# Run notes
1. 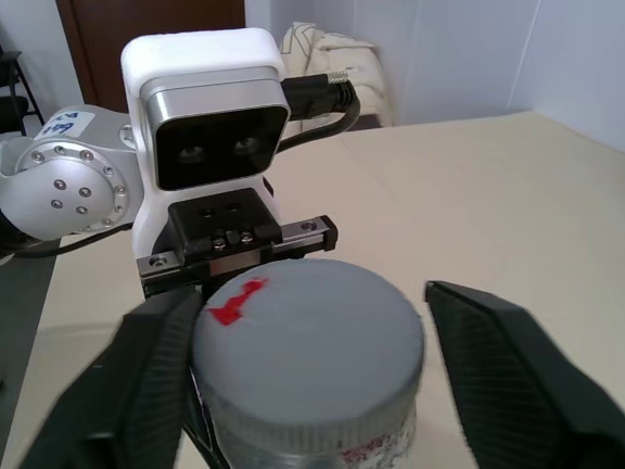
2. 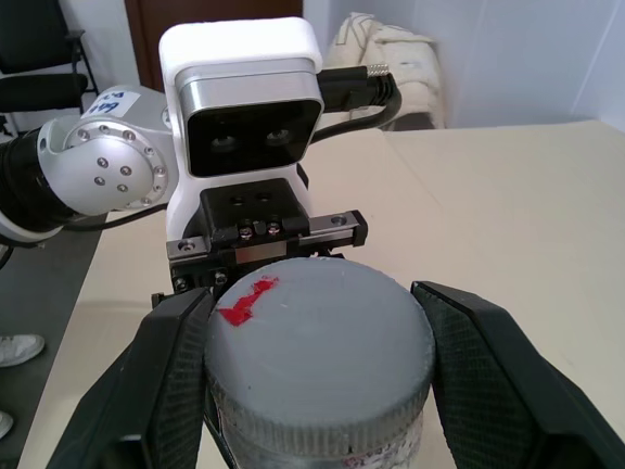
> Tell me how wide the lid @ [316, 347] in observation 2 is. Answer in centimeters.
4.5 cm
